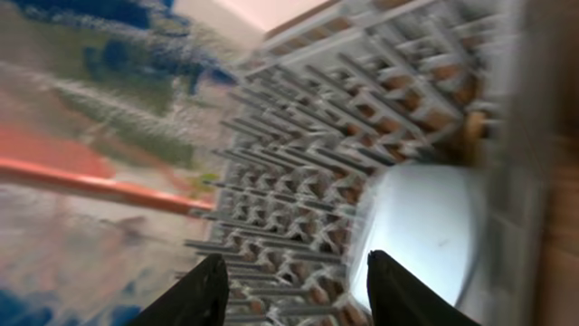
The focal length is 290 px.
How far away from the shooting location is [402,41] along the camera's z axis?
31.2cm

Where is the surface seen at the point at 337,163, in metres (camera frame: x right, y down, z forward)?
(0.056, 0.000, 0.358)

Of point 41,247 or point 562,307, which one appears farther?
point 41,247

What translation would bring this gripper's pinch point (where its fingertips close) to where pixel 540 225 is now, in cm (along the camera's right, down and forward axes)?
(17.9, 1.1, 11.2)

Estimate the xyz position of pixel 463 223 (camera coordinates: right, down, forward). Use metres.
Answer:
(0.097, 0.034, 0.166)

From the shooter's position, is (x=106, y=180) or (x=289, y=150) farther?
(x=106, y=180)

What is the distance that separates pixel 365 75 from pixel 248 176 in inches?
10.49

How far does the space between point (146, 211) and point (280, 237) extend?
30.9 centimetres

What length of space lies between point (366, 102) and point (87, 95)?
46.3cm

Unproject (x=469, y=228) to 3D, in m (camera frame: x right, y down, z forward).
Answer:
(0.099, 0.036, 0.162)

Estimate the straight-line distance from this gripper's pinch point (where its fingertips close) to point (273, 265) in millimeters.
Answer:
325

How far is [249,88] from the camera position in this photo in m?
0.55

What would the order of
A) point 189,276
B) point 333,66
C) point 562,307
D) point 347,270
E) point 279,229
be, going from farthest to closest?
point 279,229 > point 333,66 > point 347,270 > point 562,307 > point 189,276

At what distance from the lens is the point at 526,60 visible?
7.39 inches

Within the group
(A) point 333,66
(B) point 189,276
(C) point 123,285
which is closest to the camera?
(B) point 189,276

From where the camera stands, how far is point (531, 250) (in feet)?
0.65

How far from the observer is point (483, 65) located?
10.28 inches

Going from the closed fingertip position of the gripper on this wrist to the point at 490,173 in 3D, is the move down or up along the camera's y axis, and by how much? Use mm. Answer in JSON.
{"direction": "up", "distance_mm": 28}

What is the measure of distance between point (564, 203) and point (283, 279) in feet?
0.96

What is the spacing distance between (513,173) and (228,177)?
0.47 m

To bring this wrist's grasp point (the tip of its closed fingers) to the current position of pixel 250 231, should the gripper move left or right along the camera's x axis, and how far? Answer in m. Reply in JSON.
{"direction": "left", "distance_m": 0.065}

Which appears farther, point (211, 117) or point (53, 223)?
point (211, 117)

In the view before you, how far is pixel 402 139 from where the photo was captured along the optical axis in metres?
0.30

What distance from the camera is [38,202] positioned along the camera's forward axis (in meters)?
0.47

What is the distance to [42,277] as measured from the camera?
1.570 feet

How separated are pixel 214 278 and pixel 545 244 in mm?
242

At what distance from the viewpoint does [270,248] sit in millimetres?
417
